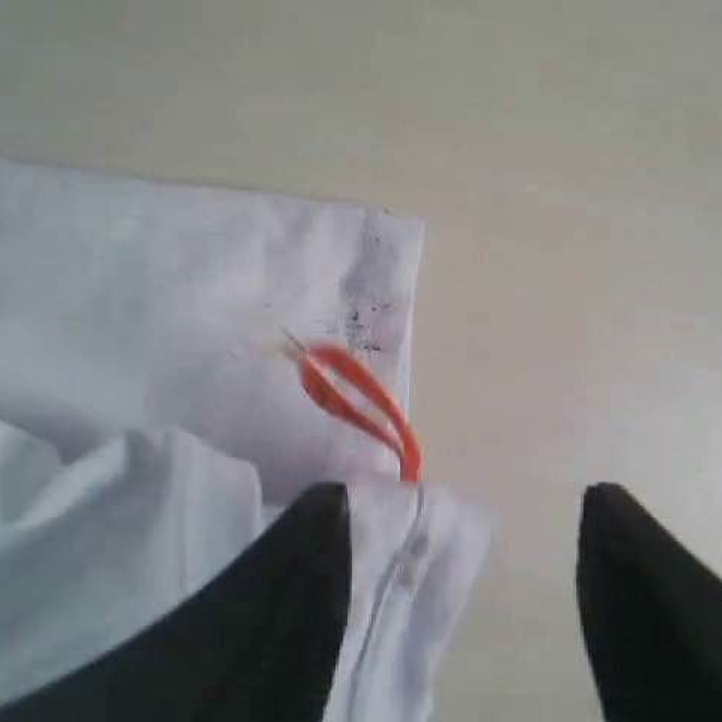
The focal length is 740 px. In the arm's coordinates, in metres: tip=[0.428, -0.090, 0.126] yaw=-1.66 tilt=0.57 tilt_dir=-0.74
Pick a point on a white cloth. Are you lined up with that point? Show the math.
White cloth: at (143, 300)
Going straight down, the gripper lands at: (297, 453)
Error right in the image ≈ -0.052 m
Error up in the image ≈ 0.053 m
Image right, in the arm's axes = (cos(yaw), sin(yaw)) = (cos(-1.66), sin(-1.66)) = (-0.089, -0.996)
Image up, in the arm's axes = (-sin(yaw), cos(yaw)) = (0.996, -0.089)
Move = error right × image right + error up × image up = -0.052 × (-0.089, -0.996) + 0.053 × (0.996, -0.089) = (0.057, 0.047) m
New position = tip + move = (0.428, -0.090) + (0.057, 0.047) = (0.485, -0.043) m
Length of the move = √(0.057² + 0.047²) = 0.074 m
Lined up (within 0.02 m)? 0.074 ≥ 0.02, so no
